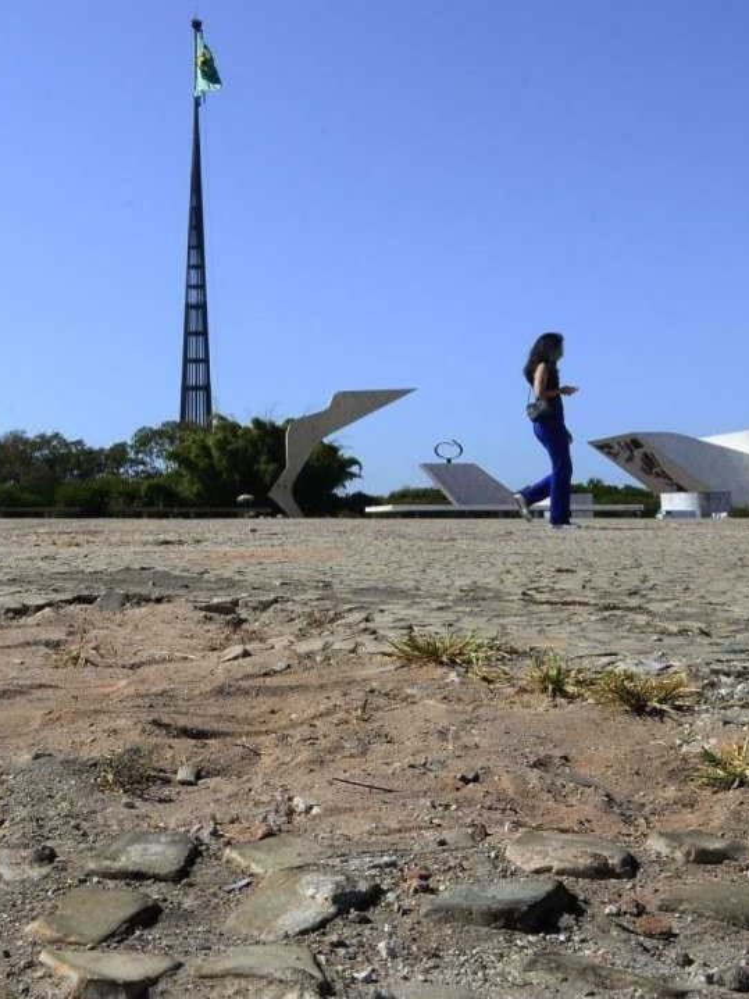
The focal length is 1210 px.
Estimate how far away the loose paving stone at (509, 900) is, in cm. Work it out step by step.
Endpoints: (423, 906), (578, 906)
Actual span ≈ 26.0 cm
Span in pixels = 578 - 423 = 155 px
Distance = focal length × actual span / span in pixels = 1210 × 26.0 / 155 = 203.0 cm
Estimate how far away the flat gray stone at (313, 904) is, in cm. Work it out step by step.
Endpoints: (226, 923), (380, 887)
Actual span ≈ 27.2 cm
Span in pixels = √((380 - 226)² + (923 - 887)²) = 158 px
Distance = focal length × actual span / span in pixels = 1210 × 27.2 / 158 = 208.3 cm
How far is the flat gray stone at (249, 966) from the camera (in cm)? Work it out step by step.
Endpoints: (190, 967), (327, 985)
Actual span ≈ 20.9 cm
Span in pixels = √((327 - 190)² + (985 - 967)²) = 138 px
Distance = focal length × actual span / span in pixels = 1210 × 20.9 / 138 = 183.3 cm
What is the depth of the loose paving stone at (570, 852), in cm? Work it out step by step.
Endpoints: (504, 848), (637, 862)
Actual span ≈ 25.1 cm
Span in pixels = √((637 - 504)² + (862 - 848)²) = 134 px
Distance = focal length × actual span / span in pixels = 1210 × 25.1 / 134 = 226.6 cm
